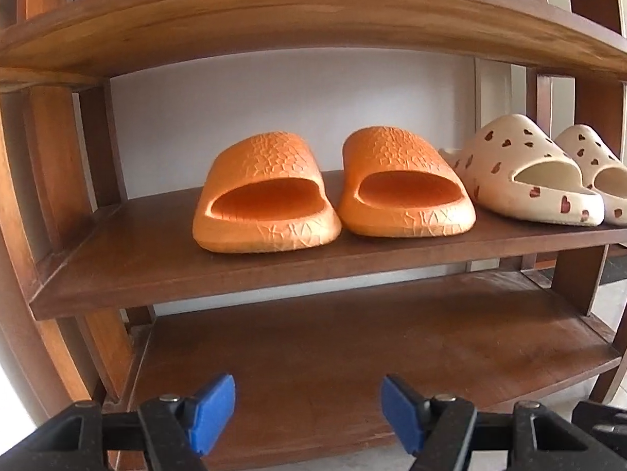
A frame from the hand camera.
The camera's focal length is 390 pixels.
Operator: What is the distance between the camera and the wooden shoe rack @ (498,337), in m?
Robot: Around 0.464 m
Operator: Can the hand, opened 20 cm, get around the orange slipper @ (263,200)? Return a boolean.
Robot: True
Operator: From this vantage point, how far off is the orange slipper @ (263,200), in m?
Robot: Around 0.266 m
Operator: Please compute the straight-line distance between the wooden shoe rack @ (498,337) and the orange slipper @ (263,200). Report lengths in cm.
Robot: Around 36.3 cm
